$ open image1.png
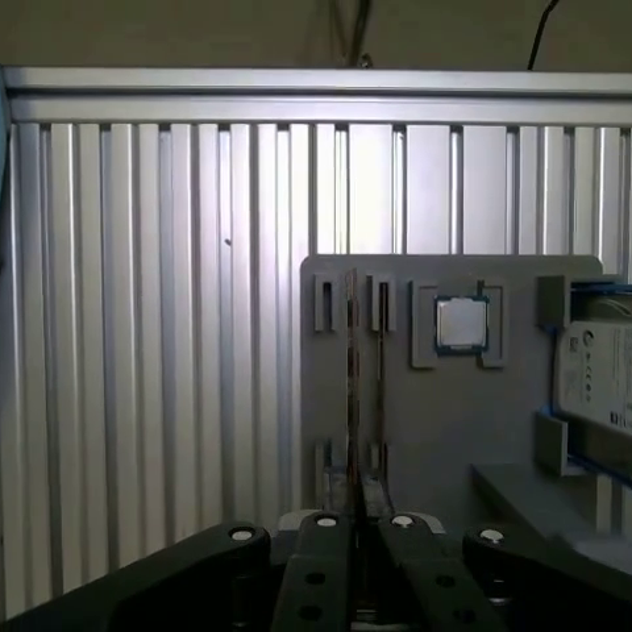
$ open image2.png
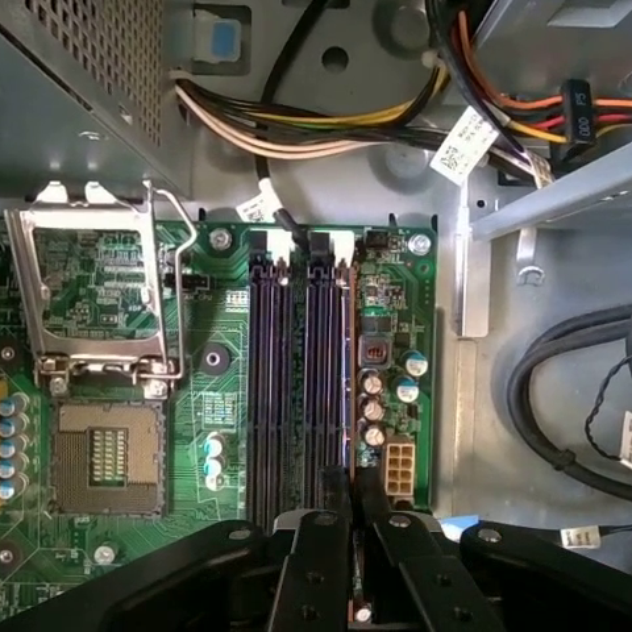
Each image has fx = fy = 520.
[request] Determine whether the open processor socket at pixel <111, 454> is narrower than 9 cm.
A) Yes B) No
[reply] A
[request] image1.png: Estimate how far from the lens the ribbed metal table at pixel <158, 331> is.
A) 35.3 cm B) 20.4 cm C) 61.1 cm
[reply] A
